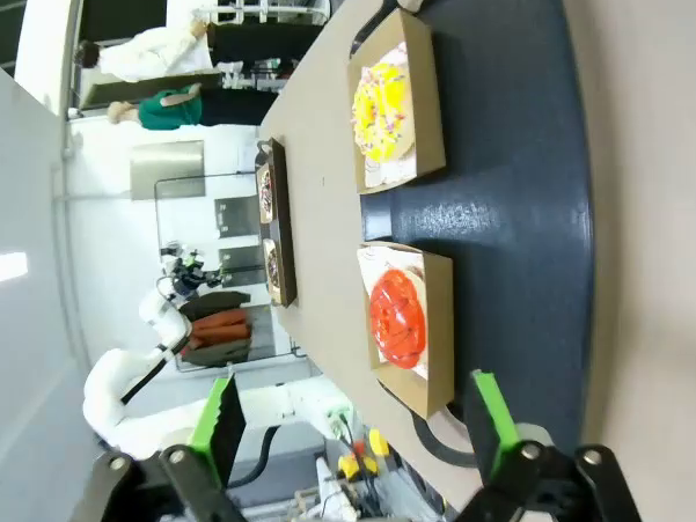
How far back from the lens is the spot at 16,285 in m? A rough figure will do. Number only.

2.3

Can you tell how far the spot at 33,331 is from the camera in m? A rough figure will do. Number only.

2.5

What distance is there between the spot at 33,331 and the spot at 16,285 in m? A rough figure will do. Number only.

0.4

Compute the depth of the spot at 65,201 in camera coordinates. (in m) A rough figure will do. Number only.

3.4

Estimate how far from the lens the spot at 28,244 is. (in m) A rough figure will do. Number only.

2.6

